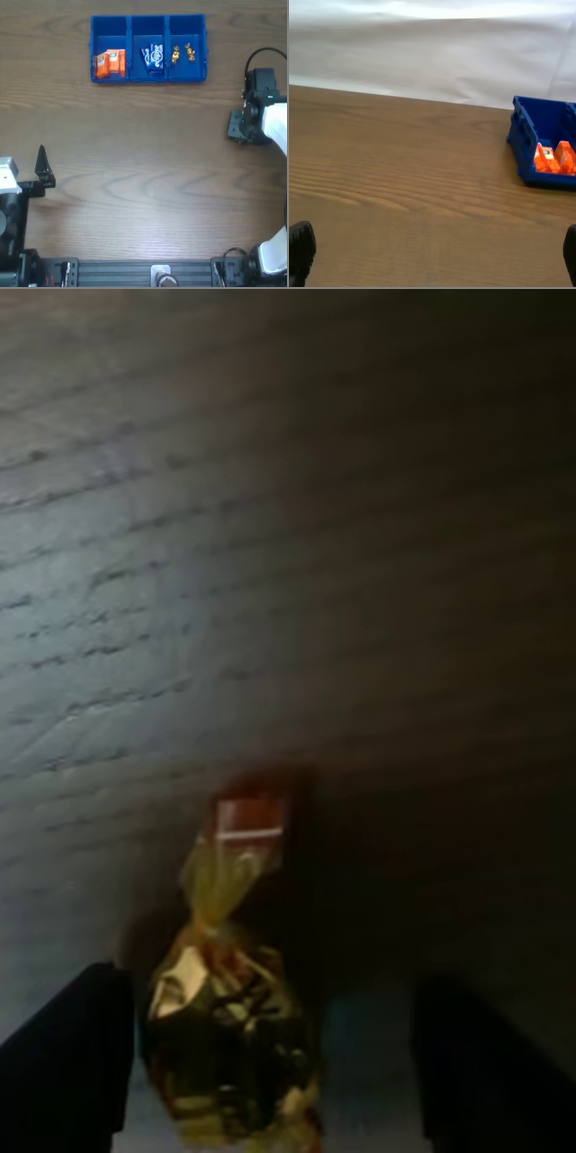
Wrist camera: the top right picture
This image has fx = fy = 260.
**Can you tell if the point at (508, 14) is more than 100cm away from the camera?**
No.

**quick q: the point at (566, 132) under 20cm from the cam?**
No.

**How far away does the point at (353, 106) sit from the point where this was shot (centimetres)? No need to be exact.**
55cm.

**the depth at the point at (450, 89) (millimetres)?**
583mm.

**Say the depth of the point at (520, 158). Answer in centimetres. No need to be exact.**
40cm.

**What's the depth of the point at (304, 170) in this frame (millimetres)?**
368mm.

